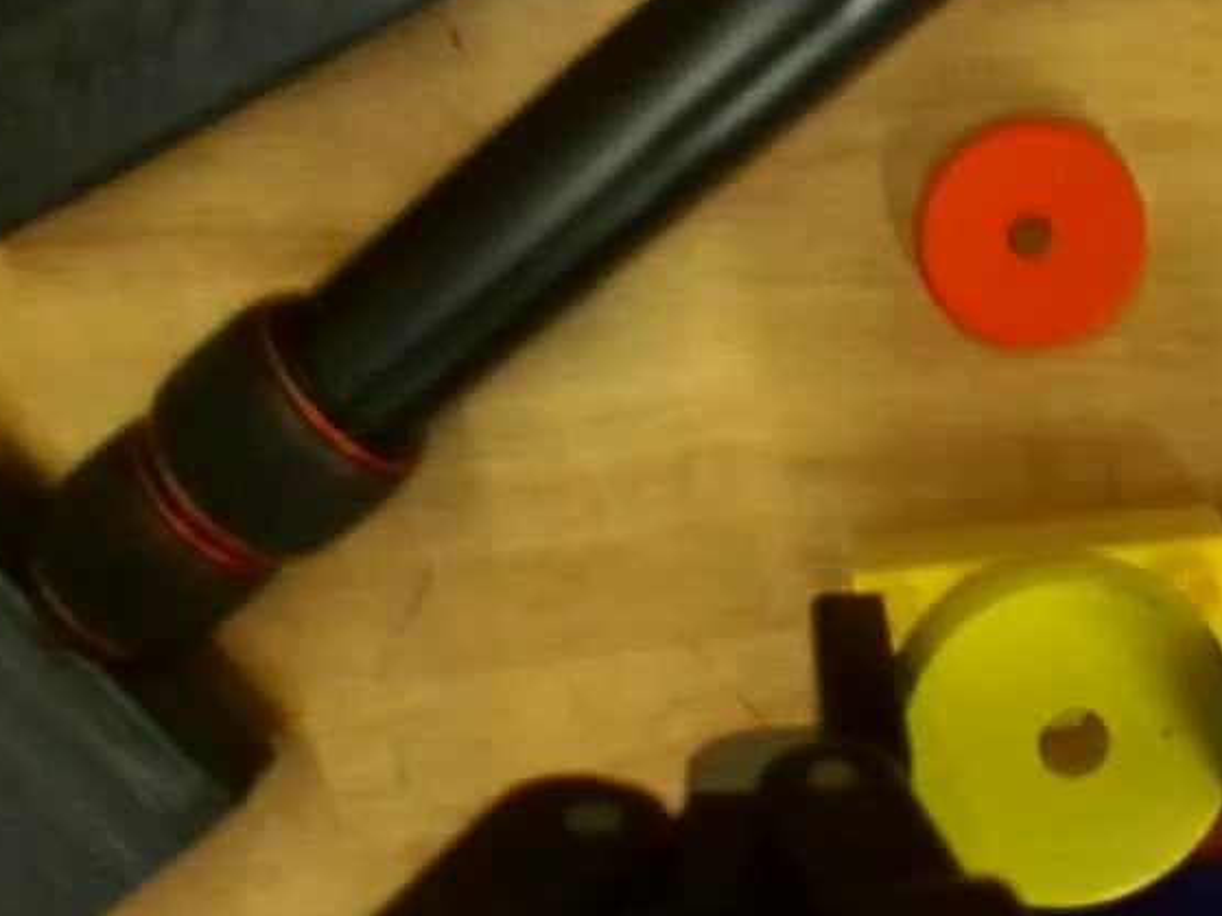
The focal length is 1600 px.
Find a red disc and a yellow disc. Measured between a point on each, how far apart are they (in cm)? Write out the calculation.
Red disc: pixel (1028, 221), depth ≈ 25.7 cm
Yellow disc: pixel (1067, 696), depth ≈ 16.6 cm
Offset across the image ≈ 6.5 cm
Depth offset = 25.7 - 16.6 = 9.1 cm
Total distance = √(offset across the image² + depth offset²) = √(6.5² + 9.1²) = 11.2 cm
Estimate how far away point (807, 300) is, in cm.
27.0
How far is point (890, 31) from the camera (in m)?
0.222
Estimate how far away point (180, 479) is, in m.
0.244
